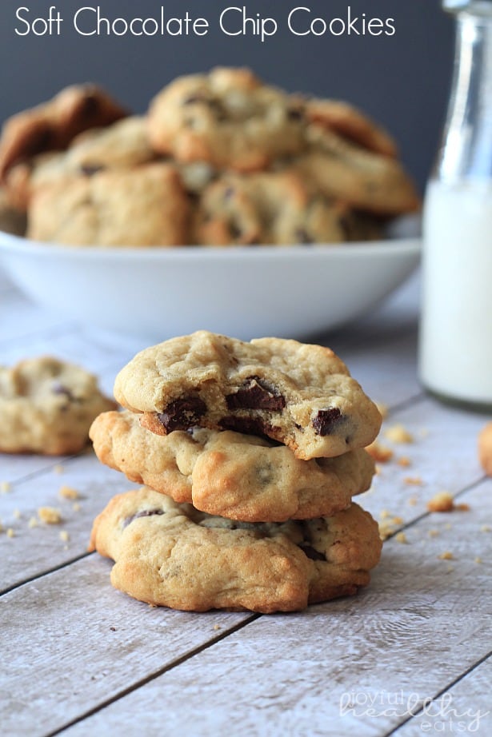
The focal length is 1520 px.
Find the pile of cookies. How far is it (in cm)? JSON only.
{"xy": [237, 475], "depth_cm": 37.5}
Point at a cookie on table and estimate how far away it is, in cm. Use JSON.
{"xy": [231, 556], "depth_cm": 38.2}
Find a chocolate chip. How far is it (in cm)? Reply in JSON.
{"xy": [256, 396], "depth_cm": 38.1}
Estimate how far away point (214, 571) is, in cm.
38.2
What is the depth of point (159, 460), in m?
0.385
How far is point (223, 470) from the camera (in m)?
0.375
